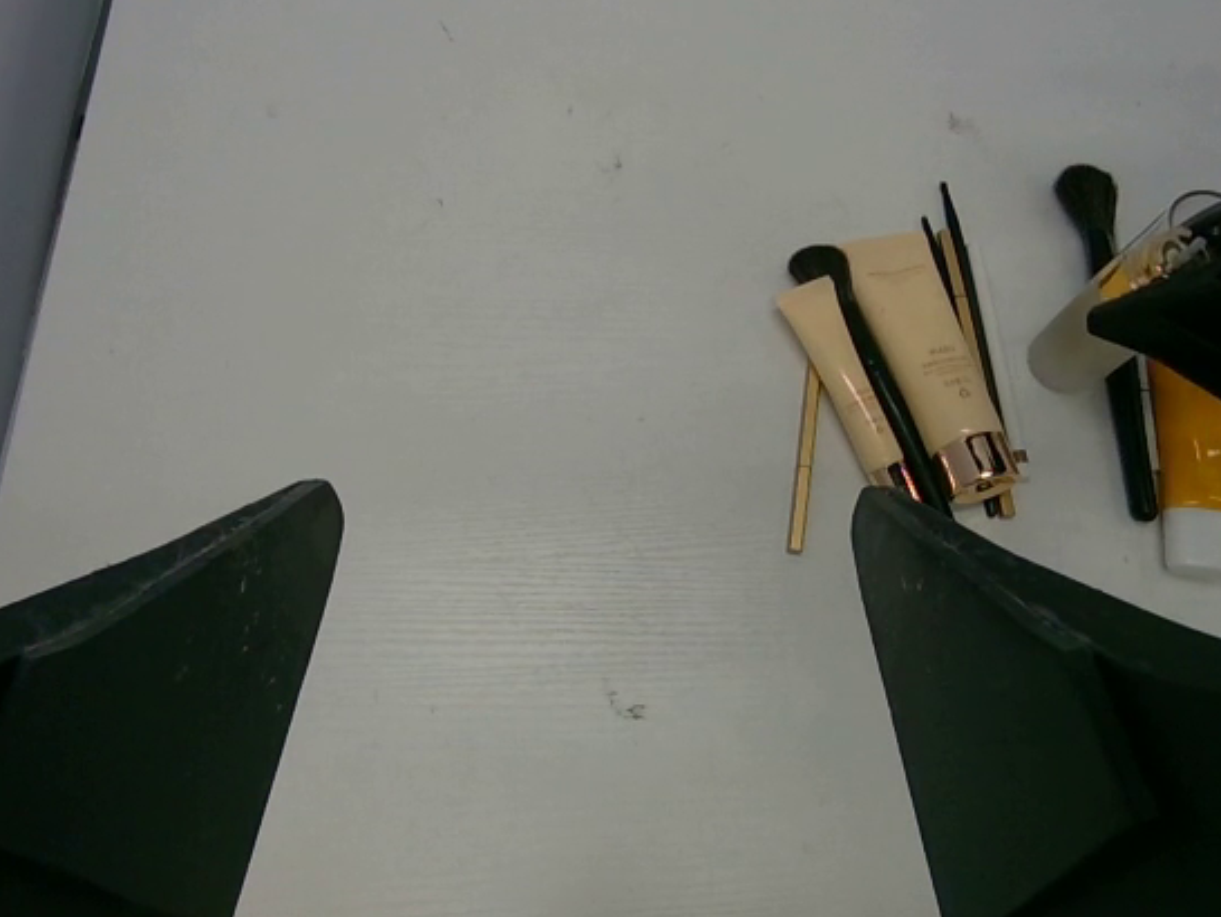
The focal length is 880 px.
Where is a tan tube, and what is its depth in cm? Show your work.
Pixel: (902, 298)
Endpoints: (898, 380), (968, 351)
Size in the image = √((968 − 898)² + (380 − 351)²) = 76 px
True size ≈ 3.5 cm
Depth = focal length × true size ÷ size in the image = 880 × 3.5 ÷ 76 = 40.5 cm
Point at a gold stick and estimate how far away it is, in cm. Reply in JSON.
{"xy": [812, 381], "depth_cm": 41.5}
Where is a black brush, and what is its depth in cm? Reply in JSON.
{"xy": [1087, 191], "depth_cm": 44.9}
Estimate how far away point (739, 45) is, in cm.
49.3
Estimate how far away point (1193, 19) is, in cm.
50.4
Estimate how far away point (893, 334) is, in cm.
41.0
